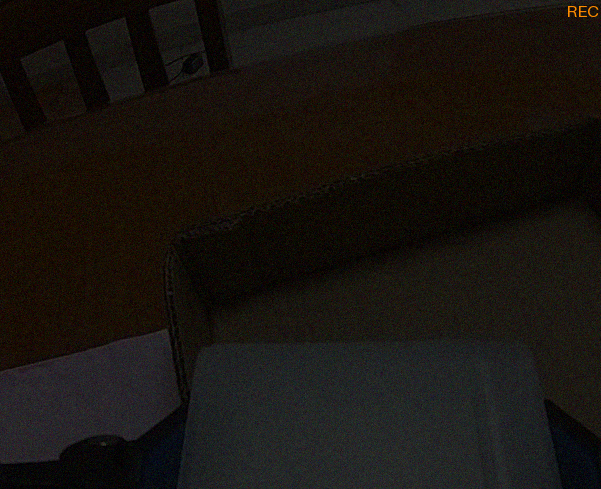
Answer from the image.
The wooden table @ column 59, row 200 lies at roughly 43.6 centimeters from the camera.
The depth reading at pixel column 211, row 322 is 32.7 centimeters.
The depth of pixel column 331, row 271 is 34.1 centimeters.
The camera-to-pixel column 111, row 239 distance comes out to 40.1 centimeters.
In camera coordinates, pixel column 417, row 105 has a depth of 44.7 centimeters.
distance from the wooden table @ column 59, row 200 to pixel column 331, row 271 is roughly 23.0 centimeters
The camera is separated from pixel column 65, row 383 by 33.0 centimeters.
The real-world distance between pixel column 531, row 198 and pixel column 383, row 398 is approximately 26.7 centimeters.
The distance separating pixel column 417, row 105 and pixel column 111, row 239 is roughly 24.6 centimeters.
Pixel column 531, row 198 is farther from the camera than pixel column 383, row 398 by 23.0 centimeters.
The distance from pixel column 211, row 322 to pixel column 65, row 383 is 9.9 centimeters.
